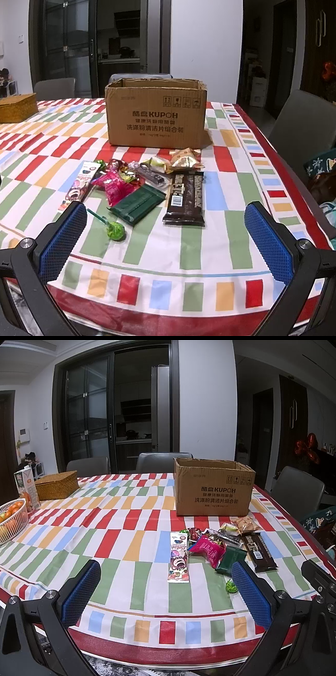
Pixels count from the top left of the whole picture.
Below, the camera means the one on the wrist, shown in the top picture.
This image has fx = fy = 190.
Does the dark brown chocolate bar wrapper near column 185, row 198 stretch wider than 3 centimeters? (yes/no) Yes.
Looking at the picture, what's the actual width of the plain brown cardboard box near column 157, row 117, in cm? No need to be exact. ~23 centimeters.
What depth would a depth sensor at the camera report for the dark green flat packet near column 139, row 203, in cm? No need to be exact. ~30 centimeters.
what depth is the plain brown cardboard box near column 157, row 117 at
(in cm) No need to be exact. ~44 centimeters.
